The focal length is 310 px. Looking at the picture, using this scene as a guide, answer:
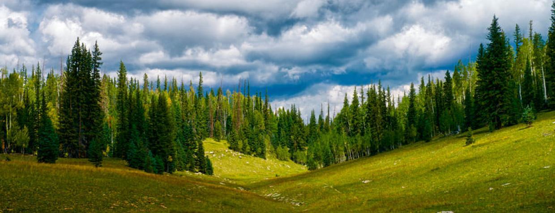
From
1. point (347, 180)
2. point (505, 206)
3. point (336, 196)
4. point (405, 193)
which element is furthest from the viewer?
point (347, 180)

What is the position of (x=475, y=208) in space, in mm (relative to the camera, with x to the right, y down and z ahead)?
(12042, 6205, 18750)

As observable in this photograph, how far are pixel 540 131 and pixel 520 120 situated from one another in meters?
23.5

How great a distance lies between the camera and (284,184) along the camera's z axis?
208ft

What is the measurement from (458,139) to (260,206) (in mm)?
49446

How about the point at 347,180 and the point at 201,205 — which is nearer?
the point at 201,205

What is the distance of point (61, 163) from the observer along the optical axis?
5244 cm

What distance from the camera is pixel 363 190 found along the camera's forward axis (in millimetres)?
40125

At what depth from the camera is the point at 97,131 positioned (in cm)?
7456

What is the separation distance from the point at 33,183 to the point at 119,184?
8.26 m

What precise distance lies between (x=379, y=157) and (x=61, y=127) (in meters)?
76.5

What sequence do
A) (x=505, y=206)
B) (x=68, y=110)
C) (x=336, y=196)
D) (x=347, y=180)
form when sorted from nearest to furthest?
(x=505, y=206) < (x=336, y=196) < (x=347, y=180) < (x=68, y=110)

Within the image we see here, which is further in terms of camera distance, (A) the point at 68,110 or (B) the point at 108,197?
(A) the point at 68,110

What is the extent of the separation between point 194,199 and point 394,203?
20.5m

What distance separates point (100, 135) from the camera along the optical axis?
75.8m

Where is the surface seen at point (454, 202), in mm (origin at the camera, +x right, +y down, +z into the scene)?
(12660, 6867, 22109)

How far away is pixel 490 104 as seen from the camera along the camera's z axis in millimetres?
65875

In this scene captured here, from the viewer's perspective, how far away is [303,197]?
42.7 meters

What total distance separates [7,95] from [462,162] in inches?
3697

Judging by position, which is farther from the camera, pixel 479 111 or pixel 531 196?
pixel 479 111

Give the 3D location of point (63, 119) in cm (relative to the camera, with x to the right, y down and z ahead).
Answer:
(-4901, 307, 7056)

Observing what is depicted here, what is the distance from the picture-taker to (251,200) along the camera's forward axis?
3816 centimetres

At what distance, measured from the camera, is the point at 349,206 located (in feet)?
98.9
